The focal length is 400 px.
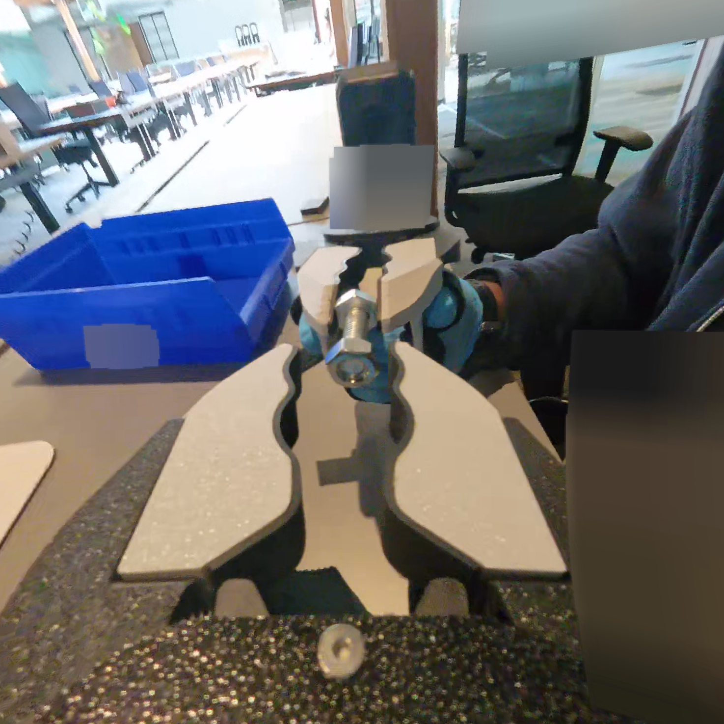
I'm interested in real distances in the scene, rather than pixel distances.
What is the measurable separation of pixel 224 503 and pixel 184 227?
54.0 centimetres

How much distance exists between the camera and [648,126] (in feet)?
10.807

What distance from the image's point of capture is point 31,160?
2.397 meters

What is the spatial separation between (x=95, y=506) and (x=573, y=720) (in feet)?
0.252

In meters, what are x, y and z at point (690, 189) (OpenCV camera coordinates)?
(0.230, -0.120, 0.297)

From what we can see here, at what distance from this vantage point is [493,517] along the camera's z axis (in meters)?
0.069

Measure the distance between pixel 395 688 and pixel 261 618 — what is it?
0.020 meters

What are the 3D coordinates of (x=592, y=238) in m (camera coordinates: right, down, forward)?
(0.217, -0.115, 0.393)

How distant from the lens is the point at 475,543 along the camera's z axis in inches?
2.54

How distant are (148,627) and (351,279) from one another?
184 millimetres

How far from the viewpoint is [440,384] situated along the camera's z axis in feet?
0.345

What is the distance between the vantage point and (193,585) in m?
0.058

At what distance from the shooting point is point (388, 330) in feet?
0.516

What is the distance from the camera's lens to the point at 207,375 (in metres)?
0.402

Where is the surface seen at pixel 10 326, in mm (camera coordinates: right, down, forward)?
(-359, -34, 389)

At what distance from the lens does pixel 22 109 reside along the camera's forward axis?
364.1 cm

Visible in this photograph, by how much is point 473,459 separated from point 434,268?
120 mm
